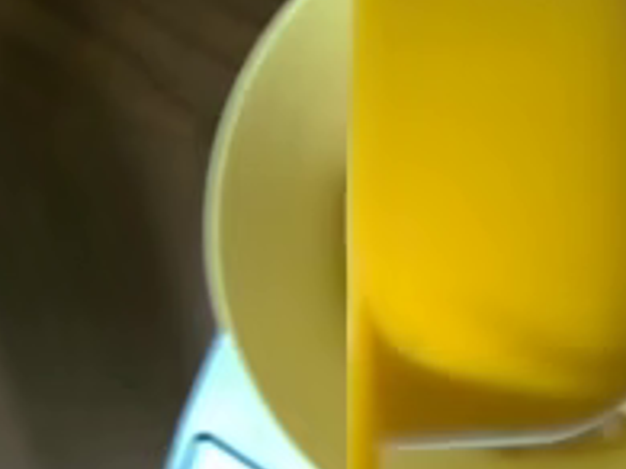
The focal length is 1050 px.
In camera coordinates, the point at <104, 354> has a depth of 33.0 cm.
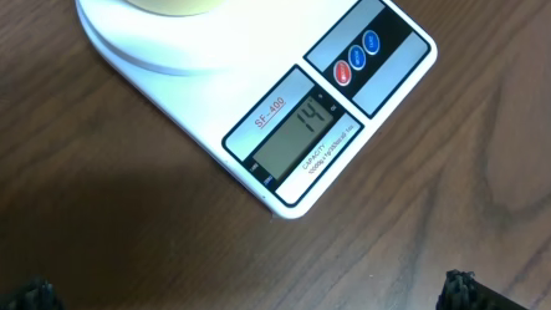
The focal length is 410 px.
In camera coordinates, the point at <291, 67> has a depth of 24.2 cm.
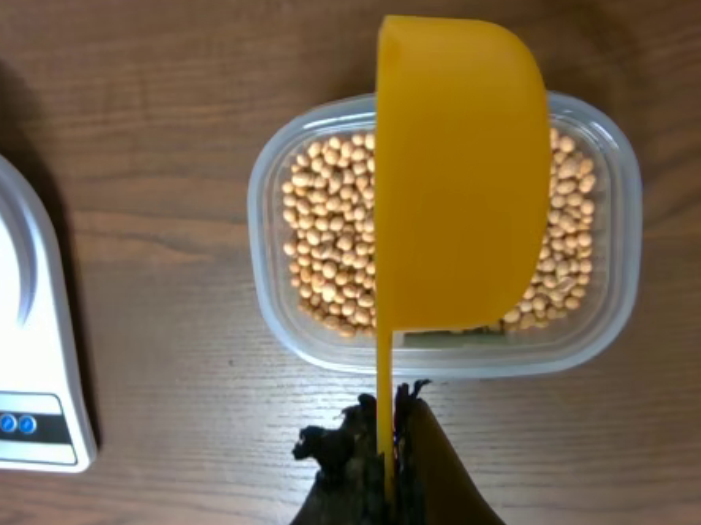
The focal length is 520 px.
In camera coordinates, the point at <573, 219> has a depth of 22.1 cm.
